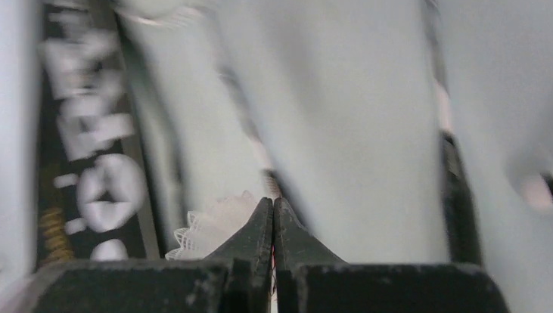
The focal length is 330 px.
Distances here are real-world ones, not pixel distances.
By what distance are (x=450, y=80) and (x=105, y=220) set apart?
0.407 metres

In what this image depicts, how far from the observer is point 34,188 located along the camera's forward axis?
44.9 cm

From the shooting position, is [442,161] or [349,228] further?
[349,228]

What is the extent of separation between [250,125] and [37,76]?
340 millimetres

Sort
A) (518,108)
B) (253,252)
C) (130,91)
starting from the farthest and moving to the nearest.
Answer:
(130,91), (518,108), (253,252)

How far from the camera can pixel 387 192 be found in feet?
0.974

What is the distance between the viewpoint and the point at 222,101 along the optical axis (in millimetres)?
358

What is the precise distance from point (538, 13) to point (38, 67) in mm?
580

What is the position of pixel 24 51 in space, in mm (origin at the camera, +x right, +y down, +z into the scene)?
(-367, -152, 471)

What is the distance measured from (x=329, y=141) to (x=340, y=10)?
128mm

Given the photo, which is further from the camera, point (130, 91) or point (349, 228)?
point (130, 91)

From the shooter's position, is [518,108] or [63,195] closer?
[518,108]

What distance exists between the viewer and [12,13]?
1.595 ft

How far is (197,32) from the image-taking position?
1.220ft

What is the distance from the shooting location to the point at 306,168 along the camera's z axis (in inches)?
12.72

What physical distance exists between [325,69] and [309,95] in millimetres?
30

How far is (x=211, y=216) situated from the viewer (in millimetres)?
356

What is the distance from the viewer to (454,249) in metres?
0.259

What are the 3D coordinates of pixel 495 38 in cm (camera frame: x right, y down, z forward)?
(18.4, -9.9, 27.5)

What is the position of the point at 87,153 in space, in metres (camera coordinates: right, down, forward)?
(-0.240, -0.004, 0.410)

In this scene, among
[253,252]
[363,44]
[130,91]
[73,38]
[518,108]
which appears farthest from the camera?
[73,38]

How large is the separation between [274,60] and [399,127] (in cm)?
14.2

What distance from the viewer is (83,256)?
406 mm
